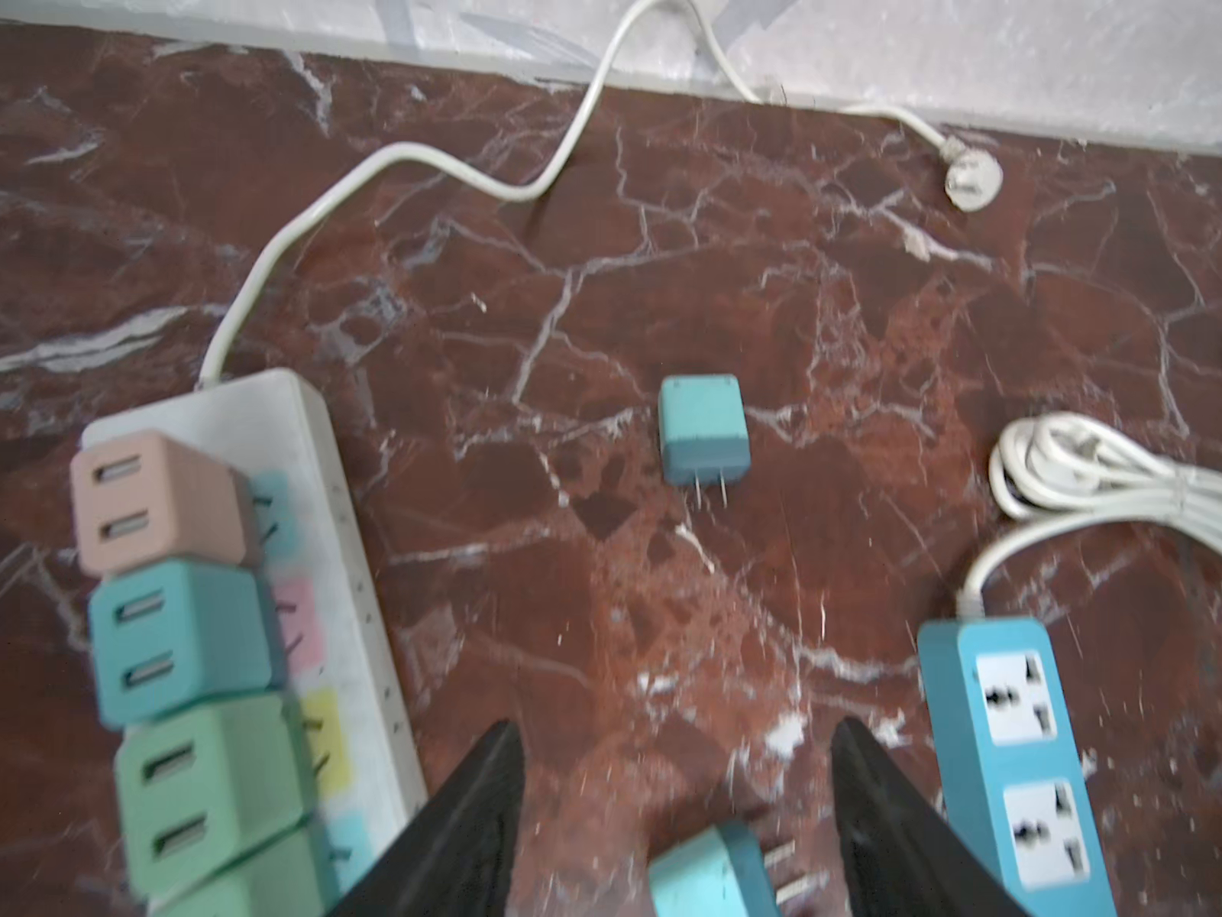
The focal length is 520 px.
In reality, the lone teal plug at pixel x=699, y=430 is 4.3 centimetres wide.
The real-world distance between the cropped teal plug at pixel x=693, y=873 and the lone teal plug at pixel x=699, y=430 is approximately 17.1 centimetres.
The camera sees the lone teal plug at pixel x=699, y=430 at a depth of 25.1 centimetres.
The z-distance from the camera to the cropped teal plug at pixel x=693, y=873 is 19.8 centimetres.
